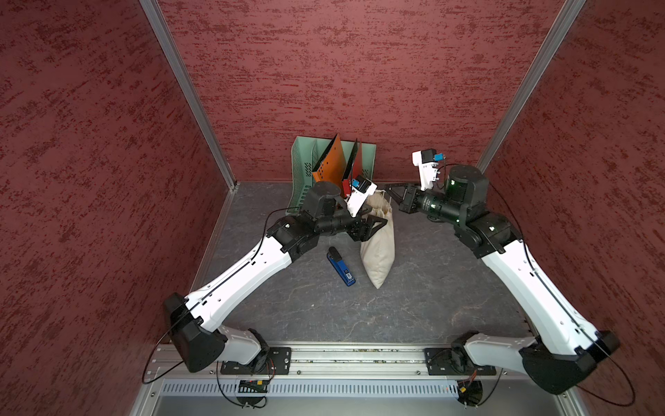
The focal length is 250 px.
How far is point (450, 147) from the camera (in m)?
1.109
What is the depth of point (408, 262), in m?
0.973
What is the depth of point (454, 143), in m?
1.091
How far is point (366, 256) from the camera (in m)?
0.832
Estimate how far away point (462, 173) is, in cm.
47.6
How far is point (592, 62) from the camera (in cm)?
67.6
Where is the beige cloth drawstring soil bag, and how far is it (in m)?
(378, 250), 0.806 m
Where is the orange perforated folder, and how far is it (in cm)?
(333, 165), 95.6 cm
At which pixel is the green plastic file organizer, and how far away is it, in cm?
(306, 152), 105.2 cm
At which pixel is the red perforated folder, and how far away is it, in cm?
(354, 170), 83.7 cm
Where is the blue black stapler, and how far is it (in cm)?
(339, 265), 91.3 cm
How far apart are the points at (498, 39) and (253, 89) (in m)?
0.832
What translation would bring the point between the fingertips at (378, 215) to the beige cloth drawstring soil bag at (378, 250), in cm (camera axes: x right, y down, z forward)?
1.9, 11.7, 14.0
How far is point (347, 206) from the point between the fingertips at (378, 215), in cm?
10.1
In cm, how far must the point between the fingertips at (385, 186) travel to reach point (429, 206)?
13.5
